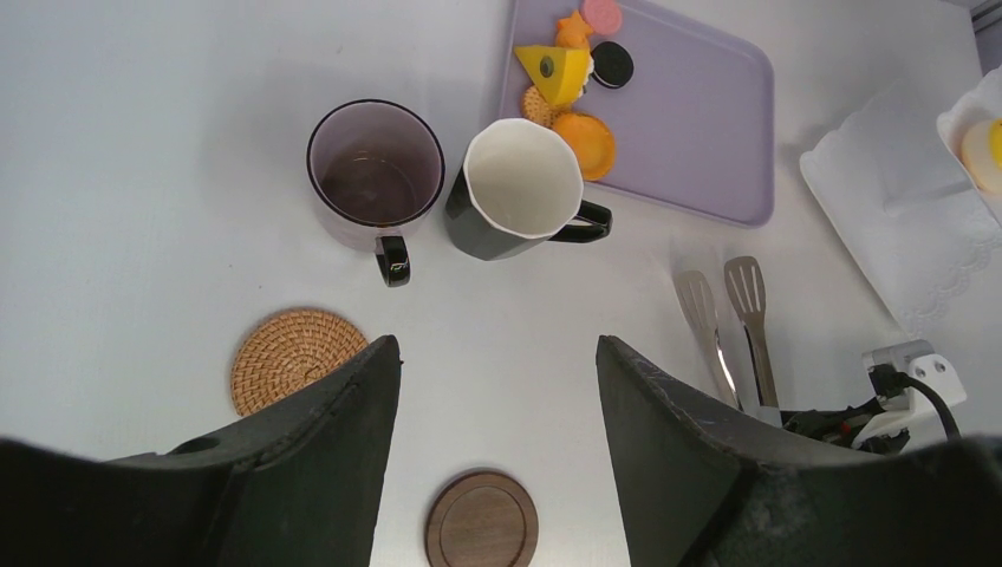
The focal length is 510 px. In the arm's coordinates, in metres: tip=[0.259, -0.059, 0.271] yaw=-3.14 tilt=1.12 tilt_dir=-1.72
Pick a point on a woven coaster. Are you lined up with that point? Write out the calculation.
Woven coaster: pixel (304, 341)
Where the gripper would land if lowered straight down: (397, 378)
Offset right in the picture ≈ -0.070 m
Offset up in the picture ≈ 0.026 m
Picture right, in the arm's axes = (cos(yaw), sin(yaw)) = (cos(-3.14), sin(-3.14)) = (-1.000, -0.002)
Picture up, in the arm's axes = (-sin(yaw), cos(yaw)) = (0.002, -1.000)
Move = offset right × picture right + offset up × picture up = -0.070 × (-1.000, -0.002) + 0.026 × (0.002, -1.000) = (0.070, -0.026) m
Goal = tip + move = (0.259, -0.059) + (0.070, -0.026) = (0.329, -0.085) m
Length of the move = √(0.070² + (-0.026)²) = 0.075 m
Lined up (within 0.02 m)? 0.075 ≥ 0.02, so no
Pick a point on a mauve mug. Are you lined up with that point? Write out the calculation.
Mauve mug: pixel (373, 150)
Where the gripper would land if lowered straight down: (397, 378)
Offset right in the picture ≈ -0.030 m
Offset up in the picture ≈ 0.174 m
Picture right, in the arm's axes = (cos(yaw), sin(yaw)) = (cos(-3.14), sin(-3.14)) = (-1.000, -0.002)
Picture up, in the arm's axes = (-sin(yaw), cos(yaw)) = (0.002, -1.000)
Move = offset right × picture right + offset up × picture up = -0.030 × (-1.000, -0.002) + 0.174 × (0.002, -1.000) = (0.030, -0.174) m
Goal = tip + move = (0.259, -0.059) + (0.030, -0.174) = (0.289, -0.233) m
Length of the move = √(0.030² + (-0.174)²) = 0.177 m
Lined up (within 0.02 m)? 0.177 ≥ 0.02, so no
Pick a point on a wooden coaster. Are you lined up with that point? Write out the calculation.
Wooden coaster: pixel (481, 534)
Where the gripper would land if lowered straight down: (397, 378)
Offset right in the picture ≈ 0.069 m
Offset up in the picture ≈ -0.118 m
Picture right, in the arm's axes = (cos(yaw), sin(yaw)) = (cos(-3.14), sin(-3.14)) = (-1.000, -0.002)
Picture up, in the arm's axes = (-sin(yaw), cos(yaw)) = (0.002, -1.000)
Move = offset right × picture right + offset up × picture up = 0.069 × (-1.000, -0.002) + (-0.118) × (0.002, -1.000) = (-0.069, 0.118) m
Goal = tip + move = (0.259, -0.059) + (-0.069, 0.118) = (0.190, 0.059) m
Length of the move = √((-0.069)² + 0.118²) = 0.137 m
Lined up (within 0.02 m)? 0.137 ≥ 0.02, so no
